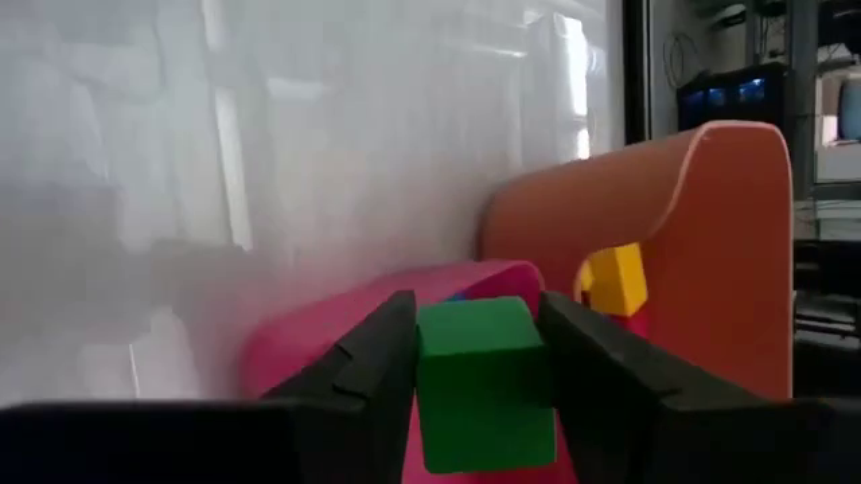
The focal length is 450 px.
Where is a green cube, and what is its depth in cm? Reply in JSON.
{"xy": [482, 378], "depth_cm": 8.9}
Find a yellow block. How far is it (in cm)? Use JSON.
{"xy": [616, 295], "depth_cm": 30.0}
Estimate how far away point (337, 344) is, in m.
0.08
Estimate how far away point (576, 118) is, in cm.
34.0
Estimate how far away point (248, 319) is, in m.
0.19
